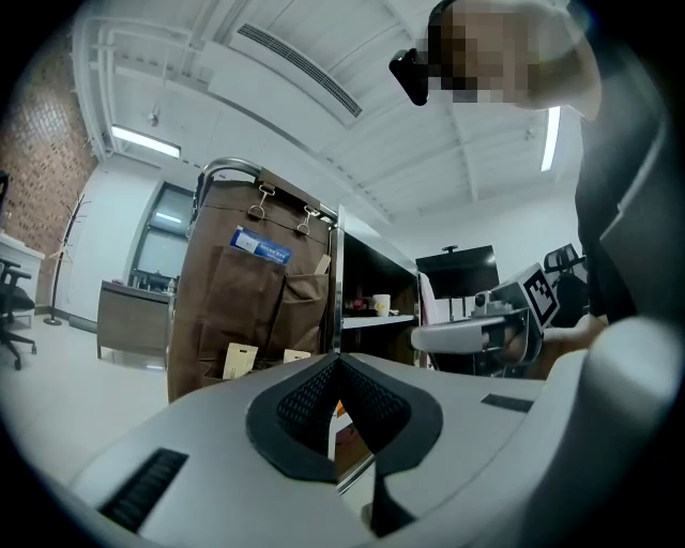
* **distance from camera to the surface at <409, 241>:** 3.40 m
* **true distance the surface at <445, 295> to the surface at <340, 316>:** 2.71 m
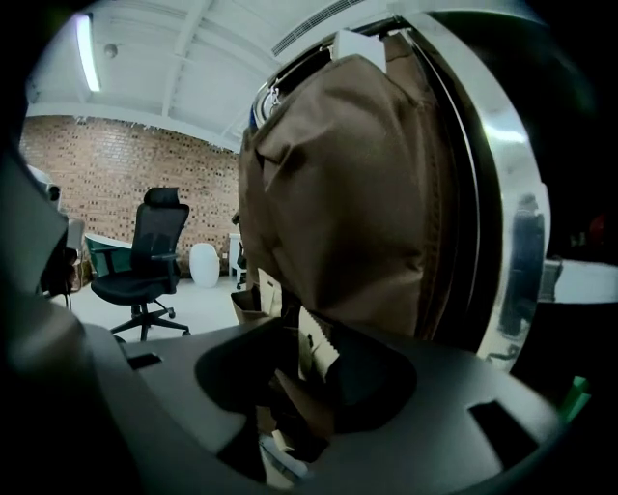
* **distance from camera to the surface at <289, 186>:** 0.08 m
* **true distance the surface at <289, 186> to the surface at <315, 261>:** 0.05 m
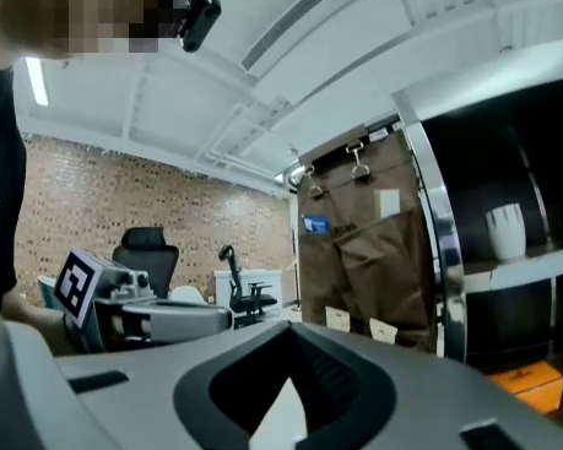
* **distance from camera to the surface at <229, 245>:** 2.17 m
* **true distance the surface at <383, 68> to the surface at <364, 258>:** 2.44 m
